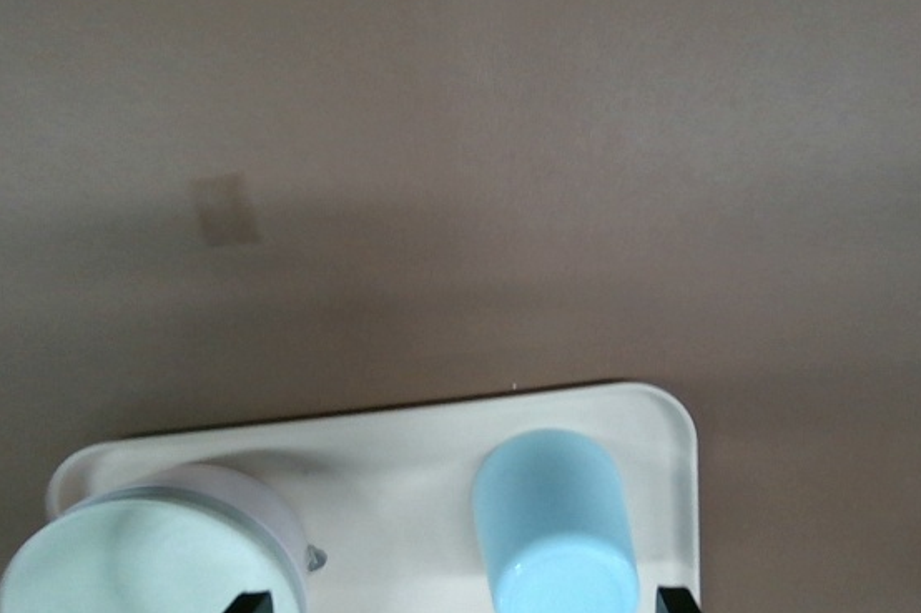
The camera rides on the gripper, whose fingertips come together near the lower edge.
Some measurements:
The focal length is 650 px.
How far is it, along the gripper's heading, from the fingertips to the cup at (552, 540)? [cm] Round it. 8 cm
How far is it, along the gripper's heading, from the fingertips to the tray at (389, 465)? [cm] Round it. 16 cm
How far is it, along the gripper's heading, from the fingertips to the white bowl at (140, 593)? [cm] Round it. 14 cm
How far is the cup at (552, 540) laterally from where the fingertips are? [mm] 27 mm to the right
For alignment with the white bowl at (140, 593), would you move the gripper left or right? left
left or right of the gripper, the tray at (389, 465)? left
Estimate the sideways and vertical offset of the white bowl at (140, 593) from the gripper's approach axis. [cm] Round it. 17 cm to the left / 6 cm down
